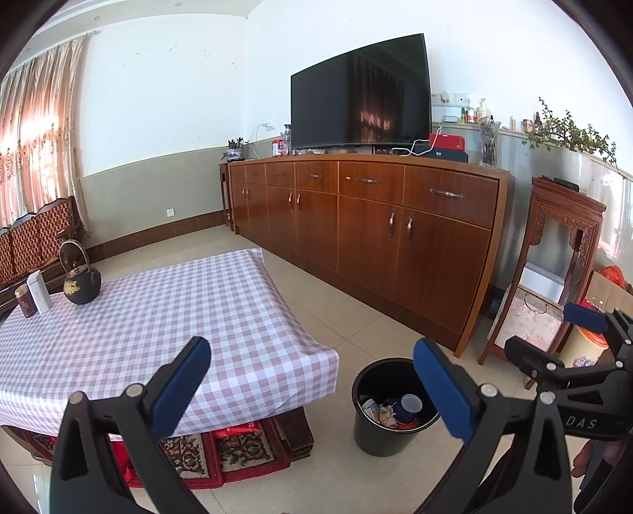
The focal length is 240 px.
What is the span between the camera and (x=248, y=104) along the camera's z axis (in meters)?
2.372

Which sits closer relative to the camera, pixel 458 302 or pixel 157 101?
pixel 458 302

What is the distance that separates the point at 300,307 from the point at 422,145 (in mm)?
1000

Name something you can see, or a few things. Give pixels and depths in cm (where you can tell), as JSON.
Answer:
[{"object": "long wooden sideboard", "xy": [367, 233], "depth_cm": 111.5}, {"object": "low table", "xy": [131, 316], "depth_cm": 45.5}, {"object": "brown tin", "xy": [25, 302]}, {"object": "black teapot", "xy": [80, 283]}, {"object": "TV", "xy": [360, 92], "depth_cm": 112.0}, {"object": "black bin", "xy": [391, 411], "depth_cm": 56.0}]

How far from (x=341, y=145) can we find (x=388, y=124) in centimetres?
38.3

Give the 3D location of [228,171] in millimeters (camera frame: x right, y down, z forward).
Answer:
(-848, -1026, 2281)

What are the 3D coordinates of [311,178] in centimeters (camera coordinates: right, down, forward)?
(1.3, -51.6, 131.0)

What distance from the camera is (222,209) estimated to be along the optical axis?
282.9 cm

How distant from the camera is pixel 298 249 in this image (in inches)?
64.38

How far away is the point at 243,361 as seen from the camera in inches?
13.90

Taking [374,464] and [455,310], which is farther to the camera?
[455,310]

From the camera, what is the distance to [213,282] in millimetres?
593

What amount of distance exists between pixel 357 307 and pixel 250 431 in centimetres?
86.7

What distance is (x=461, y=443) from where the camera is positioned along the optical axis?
1.674 ft

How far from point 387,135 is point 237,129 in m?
2.193

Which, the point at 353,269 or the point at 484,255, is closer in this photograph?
the point at 484,255

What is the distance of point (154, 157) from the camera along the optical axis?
2.075 metres

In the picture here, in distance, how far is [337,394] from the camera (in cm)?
77.7
